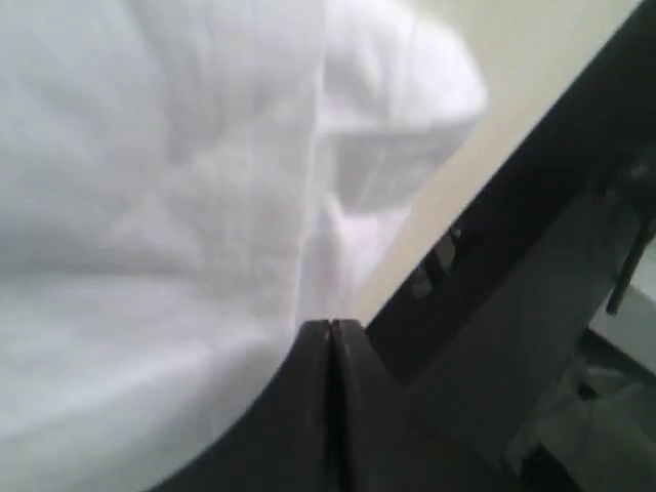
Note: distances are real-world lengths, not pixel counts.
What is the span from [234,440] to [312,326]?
0.139 ft

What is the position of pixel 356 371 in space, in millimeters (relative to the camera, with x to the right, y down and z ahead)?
(5, 26, 90)

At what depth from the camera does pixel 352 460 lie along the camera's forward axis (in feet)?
0.216

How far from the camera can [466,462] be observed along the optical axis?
6.4 cm

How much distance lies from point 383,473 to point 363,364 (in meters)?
0.032

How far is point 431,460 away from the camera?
0.064 m

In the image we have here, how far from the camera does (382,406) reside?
0.079 m

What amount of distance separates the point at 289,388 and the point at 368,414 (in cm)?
1.5

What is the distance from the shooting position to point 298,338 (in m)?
0.104

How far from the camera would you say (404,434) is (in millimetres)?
72

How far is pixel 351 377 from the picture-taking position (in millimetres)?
88

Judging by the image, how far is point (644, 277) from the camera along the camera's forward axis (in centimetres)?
35.0

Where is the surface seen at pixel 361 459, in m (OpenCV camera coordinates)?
(0.004, 0.030, 0.065)

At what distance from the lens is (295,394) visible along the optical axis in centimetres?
8.3

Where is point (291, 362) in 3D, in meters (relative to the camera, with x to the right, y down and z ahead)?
(-0.006, 0.026, 0.094)
